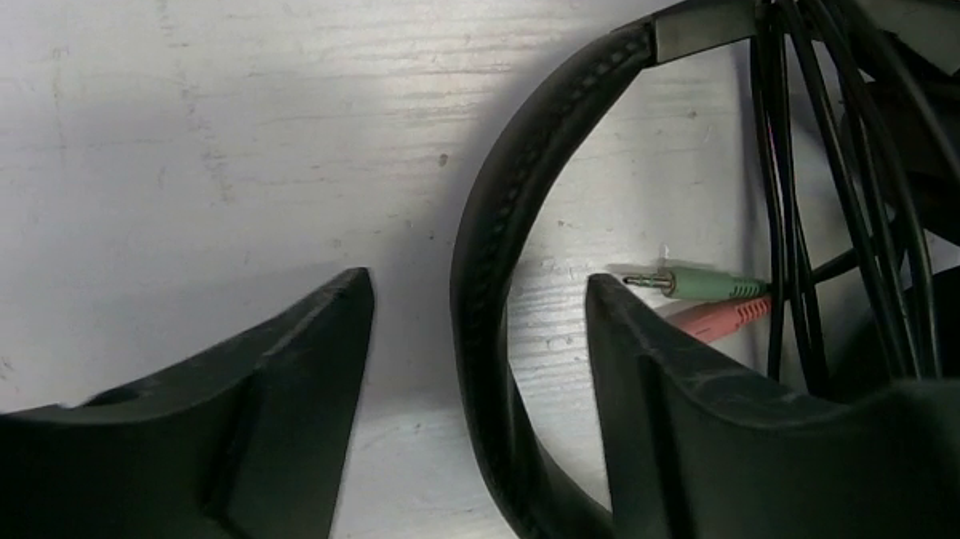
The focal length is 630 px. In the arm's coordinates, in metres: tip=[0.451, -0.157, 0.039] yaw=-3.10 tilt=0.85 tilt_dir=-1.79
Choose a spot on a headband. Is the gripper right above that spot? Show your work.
Headband: at (496, 274)
Where the gripper would land: (477, 286)
Error right in the image ~ 0.000 m
Error up in the image ~ 0.005 m
Image right, in the arm's axes = (cos(yaw), sin(yaw)) = (cos(-3.10), sin(-3.10)) = (-0.999, -0.042)
Image up, in the arm's axes = (-sin(yaw), cos(yaw)) = (0.042, -0.999)
Move = error right * image right + error up * image up = 0.000 * (-0.999, -0.042) + 0.005 * (0.042, -0.999) = (0.000, -0.005) m
Target = tip + move = (0.451, -0.157) + (0.000, -0.005) = (0.451, -0.162) m
Length of the move = sqrt(0.000**2 + (-0.005)**2) = 0.005 m
Lined up (within 0.02 m)? 0.005 < 0.02, so yes
